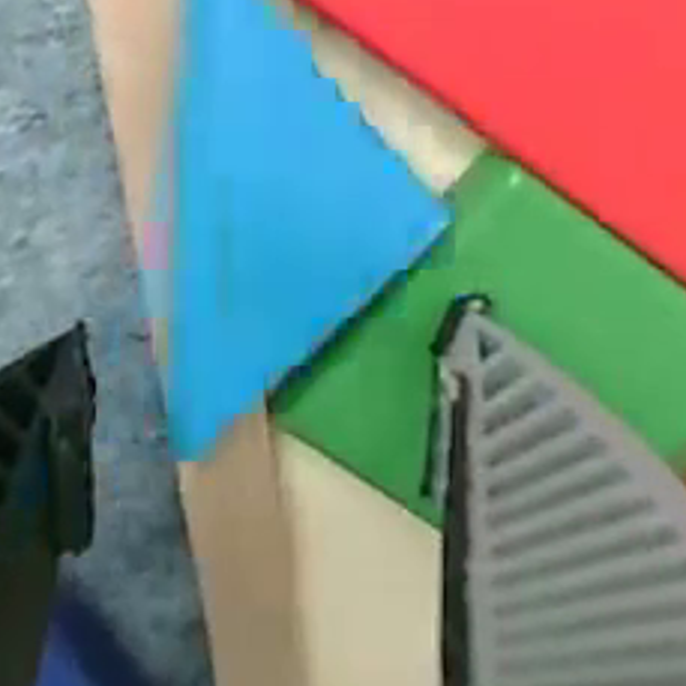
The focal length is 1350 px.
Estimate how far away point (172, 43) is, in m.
0.12
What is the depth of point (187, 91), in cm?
11.6
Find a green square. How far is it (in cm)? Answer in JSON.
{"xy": [630, 337], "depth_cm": 12.8}
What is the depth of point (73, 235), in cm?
13.6
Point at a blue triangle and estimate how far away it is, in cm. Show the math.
Location: (298, 211)
Endpoints: (176, 197), (445, 206)
Size in the image = √((445 - 176)² + (206 - 197)²) = 269 px
Physical size ≈ 2.5 cm
Distance = focal length · physical size / size in the image = 1350 · 2.5 / 269 = 12.5 cm
